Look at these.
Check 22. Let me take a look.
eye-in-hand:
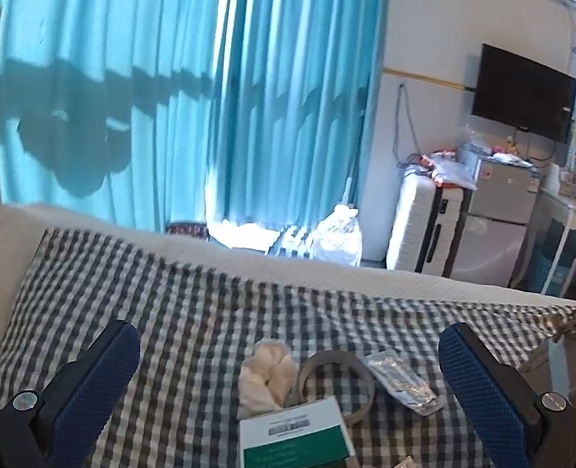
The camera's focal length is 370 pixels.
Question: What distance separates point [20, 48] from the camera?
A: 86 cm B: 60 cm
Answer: B

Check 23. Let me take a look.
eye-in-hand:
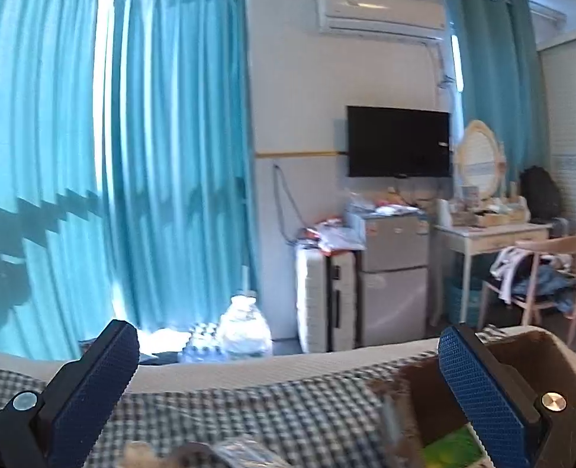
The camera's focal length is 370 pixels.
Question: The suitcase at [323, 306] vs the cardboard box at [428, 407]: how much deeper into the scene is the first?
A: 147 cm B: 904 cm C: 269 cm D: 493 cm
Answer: A

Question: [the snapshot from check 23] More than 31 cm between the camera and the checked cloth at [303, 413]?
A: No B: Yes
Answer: B

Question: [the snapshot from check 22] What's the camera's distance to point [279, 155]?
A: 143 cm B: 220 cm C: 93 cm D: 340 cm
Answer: B

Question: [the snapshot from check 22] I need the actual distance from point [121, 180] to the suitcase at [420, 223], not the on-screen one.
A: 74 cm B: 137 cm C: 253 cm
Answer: B

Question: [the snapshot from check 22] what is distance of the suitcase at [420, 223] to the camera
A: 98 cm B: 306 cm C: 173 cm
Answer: C

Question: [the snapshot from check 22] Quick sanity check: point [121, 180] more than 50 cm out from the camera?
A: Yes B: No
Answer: A

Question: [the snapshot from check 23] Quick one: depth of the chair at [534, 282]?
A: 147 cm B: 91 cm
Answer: A

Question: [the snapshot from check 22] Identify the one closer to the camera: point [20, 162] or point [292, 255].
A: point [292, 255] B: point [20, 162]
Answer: B

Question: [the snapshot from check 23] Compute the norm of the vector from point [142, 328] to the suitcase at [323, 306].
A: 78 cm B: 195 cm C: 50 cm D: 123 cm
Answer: D

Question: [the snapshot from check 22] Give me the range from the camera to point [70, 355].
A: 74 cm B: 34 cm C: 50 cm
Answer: B

